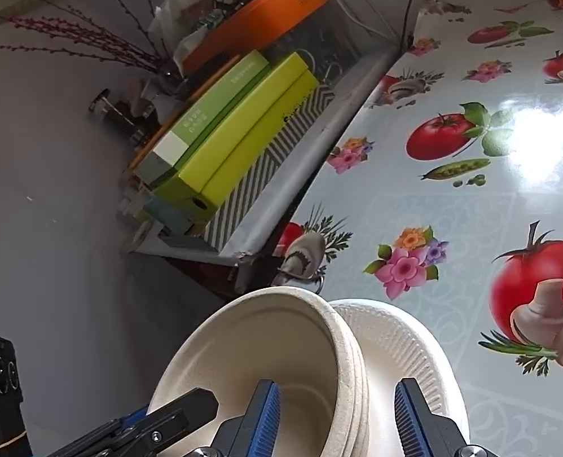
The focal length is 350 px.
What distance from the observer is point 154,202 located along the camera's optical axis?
1.829 feet

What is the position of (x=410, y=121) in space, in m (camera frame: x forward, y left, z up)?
(0.329, -0.127, 0.115)

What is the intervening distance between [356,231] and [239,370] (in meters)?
0.146

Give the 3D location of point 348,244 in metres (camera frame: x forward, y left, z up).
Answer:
(0.272, -0.053, -0.012)

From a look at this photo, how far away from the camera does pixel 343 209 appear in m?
0.308

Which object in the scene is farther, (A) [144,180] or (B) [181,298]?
(B) [181,298]

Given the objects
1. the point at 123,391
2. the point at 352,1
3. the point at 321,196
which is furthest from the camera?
the point at 123,391

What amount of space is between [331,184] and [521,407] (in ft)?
0.900

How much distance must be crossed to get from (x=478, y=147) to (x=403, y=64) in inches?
10.34

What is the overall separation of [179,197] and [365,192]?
29.6 cm

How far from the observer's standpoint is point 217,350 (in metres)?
0.187

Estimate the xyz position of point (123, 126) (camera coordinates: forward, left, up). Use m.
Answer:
(0.947, 0.478, 0.324)

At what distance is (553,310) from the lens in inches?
5.00

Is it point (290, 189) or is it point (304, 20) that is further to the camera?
point (304, 20)

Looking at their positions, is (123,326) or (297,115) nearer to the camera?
(297,115)

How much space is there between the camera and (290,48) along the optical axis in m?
0.532

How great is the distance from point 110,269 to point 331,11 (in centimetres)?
88.6

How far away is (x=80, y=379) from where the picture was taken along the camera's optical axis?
2.861ft

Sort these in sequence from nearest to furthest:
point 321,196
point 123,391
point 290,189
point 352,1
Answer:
point 321,196 → point 290,189 → point 352,1 → point 123,391

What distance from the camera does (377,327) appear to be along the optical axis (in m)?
0.173

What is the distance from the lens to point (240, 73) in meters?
0.503

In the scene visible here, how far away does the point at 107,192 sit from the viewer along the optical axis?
96.0 centimetres

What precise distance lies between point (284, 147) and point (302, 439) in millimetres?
411
